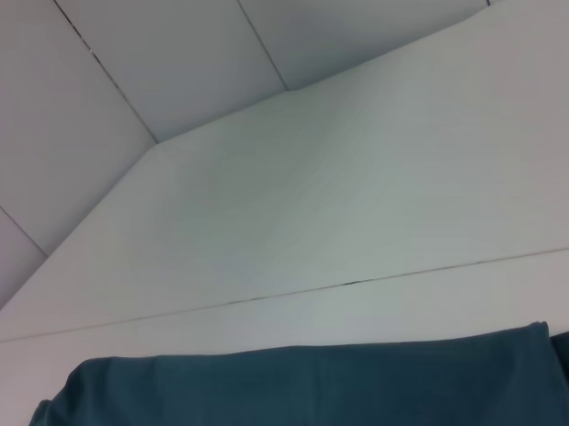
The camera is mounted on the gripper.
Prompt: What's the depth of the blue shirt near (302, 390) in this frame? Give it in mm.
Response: approximately 430 millimeters

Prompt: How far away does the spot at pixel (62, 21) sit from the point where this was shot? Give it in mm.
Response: approximately 1154 millimeters

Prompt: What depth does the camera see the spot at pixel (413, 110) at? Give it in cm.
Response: approximately 72.9 centimeters

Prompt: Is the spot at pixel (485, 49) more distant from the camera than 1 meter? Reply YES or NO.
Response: NO

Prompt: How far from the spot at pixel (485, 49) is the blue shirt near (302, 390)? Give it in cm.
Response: approximately 55.8 centimeters

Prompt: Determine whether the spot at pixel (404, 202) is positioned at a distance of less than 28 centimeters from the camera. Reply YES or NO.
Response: NO

